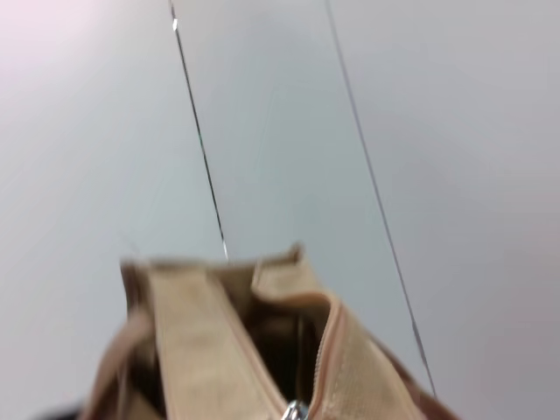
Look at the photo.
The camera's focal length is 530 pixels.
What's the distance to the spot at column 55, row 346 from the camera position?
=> 74 cm
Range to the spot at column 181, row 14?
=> 98 cm
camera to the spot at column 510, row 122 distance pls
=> 50 cm
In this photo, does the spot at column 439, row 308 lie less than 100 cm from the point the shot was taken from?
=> yes
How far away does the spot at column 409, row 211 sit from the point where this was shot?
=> 60 cm
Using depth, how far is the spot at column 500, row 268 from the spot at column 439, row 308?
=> 9 cm
